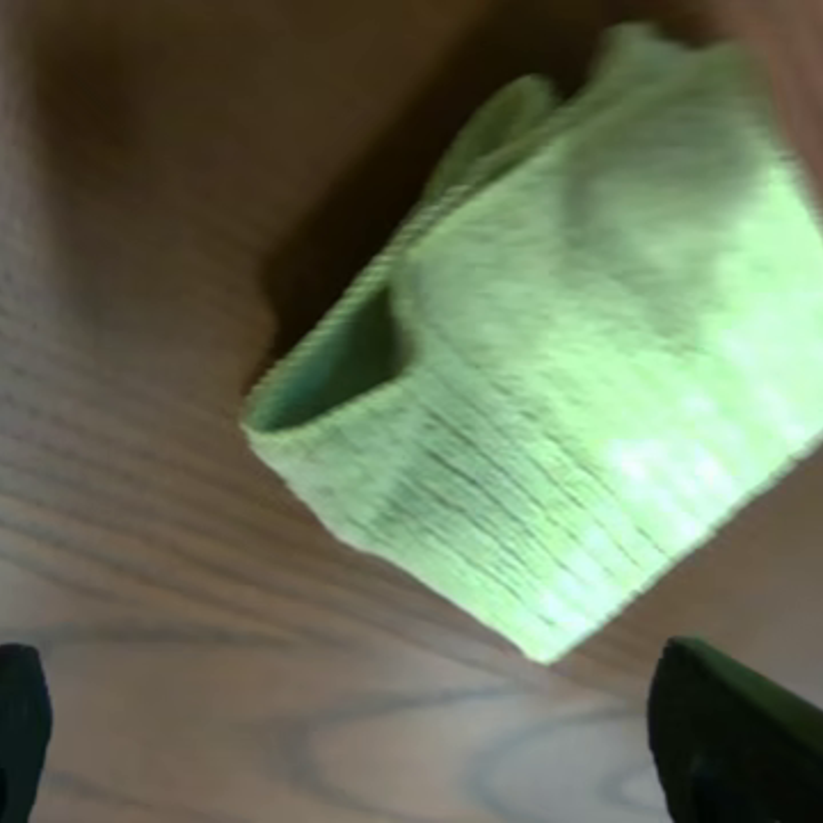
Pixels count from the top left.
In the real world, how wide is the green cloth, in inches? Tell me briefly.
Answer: About 4.5in.
